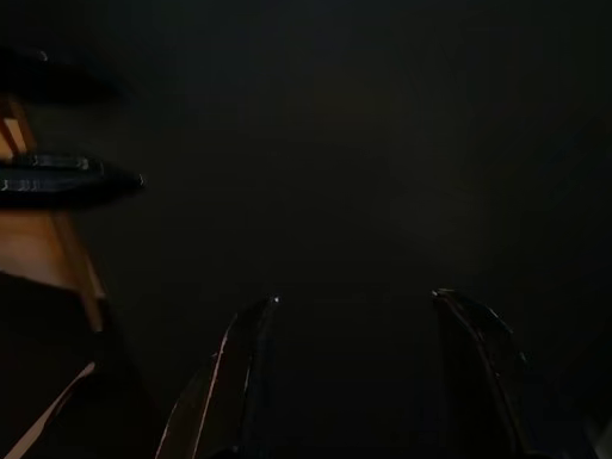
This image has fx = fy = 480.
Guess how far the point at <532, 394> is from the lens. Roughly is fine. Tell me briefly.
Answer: I'd say 3 inches.
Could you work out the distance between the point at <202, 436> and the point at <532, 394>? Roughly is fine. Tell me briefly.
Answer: My estimate is 2 inches.
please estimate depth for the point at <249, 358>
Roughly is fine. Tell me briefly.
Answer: Close to 3 inches.
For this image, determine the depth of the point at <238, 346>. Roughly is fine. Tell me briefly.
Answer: It's 3 inches away.
